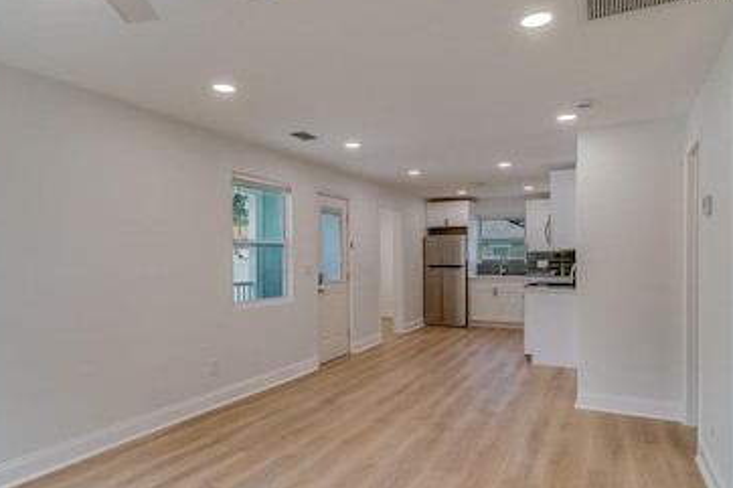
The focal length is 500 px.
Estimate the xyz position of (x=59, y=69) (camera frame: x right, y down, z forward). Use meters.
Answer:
(-1.79, -1.00, 2.81)

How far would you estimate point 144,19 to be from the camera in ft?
5.63

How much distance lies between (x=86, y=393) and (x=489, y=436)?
2.78m

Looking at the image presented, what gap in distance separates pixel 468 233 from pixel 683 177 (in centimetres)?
533

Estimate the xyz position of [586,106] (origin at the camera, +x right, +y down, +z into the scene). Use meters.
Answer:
(1.53, -0.96, 3.71)

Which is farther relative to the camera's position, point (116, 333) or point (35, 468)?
point (116, 333)

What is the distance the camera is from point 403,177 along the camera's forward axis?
22.6 ft

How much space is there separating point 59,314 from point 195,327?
1.20 m

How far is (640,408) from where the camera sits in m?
4.13

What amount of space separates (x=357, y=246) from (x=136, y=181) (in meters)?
3.71

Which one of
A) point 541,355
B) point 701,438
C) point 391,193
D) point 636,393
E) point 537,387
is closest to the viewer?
point 701,438

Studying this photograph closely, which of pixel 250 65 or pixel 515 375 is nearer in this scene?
pixel 250 65

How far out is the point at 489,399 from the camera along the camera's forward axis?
4.51 m

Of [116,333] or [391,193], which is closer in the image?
[116,333]

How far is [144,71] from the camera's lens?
2.87 meters

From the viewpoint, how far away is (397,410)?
415cm

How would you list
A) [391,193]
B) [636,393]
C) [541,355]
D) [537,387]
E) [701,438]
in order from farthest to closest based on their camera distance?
[391,193], [541,355], [537,387], [636,393], [701,438]

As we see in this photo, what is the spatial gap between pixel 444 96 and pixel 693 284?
221 cm

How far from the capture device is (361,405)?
4259 mm

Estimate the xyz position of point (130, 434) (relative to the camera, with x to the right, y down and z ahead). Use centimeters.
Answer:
(-169, 136, 332)

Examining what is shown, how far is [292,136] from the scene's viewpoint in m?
4.44

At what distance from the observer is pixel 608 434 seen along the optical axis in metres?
3.65

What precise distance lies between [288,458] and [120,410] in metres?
1.25
